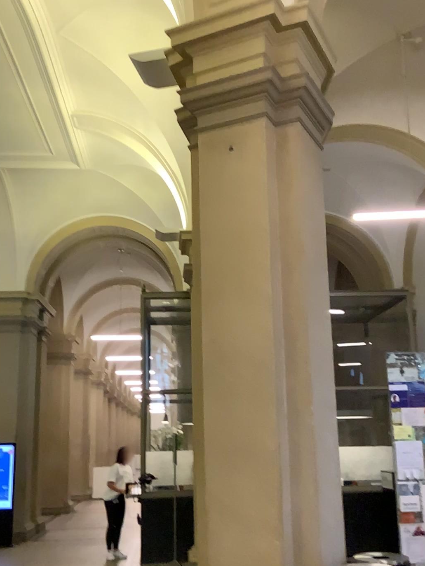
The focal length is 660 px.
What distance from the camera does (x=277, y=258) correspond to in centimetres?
457

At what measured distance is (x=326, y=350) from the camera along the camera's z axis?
4.72 m

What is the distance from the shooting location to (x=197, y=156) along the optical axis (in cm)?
491

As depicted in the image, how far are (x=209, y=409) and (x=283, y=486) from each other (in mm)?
732

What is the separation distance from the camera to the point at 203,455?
176 inches

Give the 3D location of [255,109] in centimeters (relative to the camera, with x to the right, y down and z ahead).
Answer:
(31, -125, 481)

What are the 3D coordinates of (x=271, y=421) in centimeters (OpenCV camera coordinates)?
(38, 90, 422)

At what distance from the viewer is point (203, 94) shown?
4.89 meters

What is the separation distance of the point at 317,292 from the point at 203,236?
925 mm

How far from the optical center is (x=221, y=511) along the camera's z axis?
425cm

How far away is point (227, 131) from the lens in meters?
4.80

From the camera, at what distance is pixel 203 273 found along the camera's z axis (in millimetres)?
4742

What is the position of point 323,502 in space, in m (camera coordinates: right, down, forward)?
(0.75, 1.49, 4.40)

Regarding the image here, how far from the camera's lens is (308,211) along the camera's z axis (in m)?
4.99
